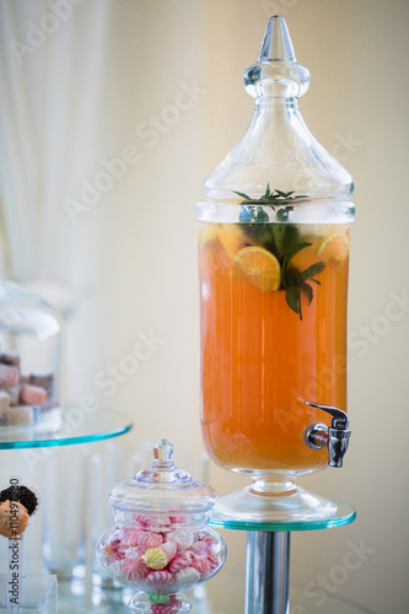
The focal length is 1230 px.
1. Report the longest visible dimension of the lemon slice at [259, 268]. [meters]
0.06 m
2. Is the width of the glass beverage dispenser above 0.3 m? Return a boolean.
false
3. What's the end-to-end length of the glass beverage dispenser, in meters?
0.62 m
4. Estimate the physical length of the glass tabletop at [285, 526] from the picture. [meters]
0.18 m
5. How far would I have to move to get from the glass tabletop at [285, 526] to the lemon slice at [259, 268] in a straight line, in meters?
0.31 m
